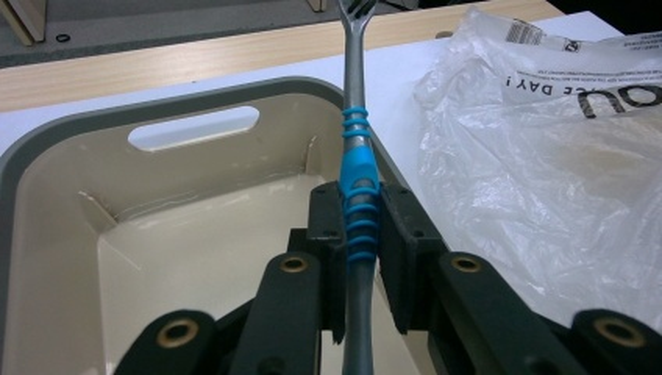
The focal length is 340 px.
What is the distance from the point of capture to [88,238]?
0.748ft

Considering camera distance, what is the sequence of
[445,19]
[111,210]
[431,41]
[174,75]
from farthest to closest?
1. [445,19]
2. [431,41]
3. [174,75]
4. [111,210]

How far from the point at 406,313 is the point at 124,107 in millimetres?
198

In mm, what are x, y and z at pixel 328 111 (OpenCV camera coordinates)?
(-1, -53, 234)

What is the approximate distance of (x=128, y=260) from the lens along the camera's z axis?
23.3 centimetres

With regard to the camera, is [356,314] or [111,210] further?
[111,210]

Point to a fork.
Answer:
(358,167)

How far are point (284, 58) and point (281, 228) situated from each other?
0.779ft

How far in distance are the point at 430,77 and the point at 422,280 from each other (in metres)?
0.314

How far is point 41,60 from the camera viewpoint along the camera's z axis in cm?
127.7

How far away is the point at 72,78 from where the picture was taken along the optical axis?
350 millimetres

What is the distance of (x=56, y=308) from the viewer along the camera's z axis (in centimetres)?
17.2

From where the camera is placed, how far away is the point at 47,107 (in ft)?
1.045

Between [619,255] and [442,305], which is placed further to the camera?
[619,255]

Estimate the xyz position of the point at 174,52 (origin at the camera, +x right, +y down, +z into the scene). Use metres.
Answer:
(-0.183, -0.158, 0.393)

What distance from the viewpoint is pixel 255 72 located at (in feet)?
1.191

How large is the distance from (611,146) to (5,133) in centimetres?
46.5

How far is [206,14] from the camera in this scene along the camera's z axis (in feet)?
5.192
